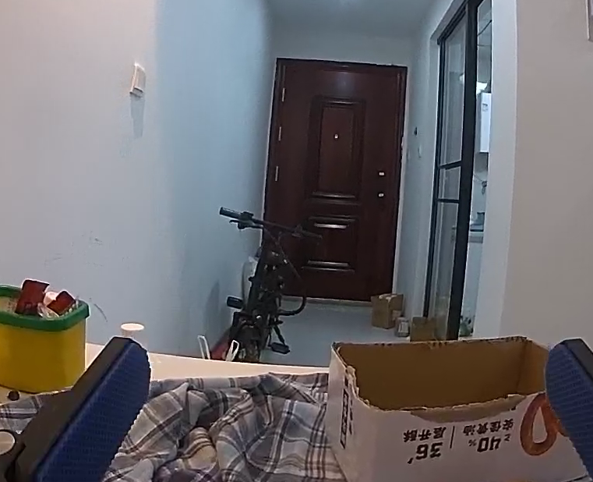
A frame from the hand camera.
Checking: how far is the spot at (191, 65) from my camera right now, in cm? Approx. 187 centimetres.
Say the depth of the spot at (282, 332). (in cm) Approx. 327 centimetres.
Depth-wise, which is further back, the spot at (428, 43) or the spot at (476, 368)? The spot at (428, 43).
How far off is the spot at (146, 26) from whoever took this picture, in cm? Approx. 136 centimetres.
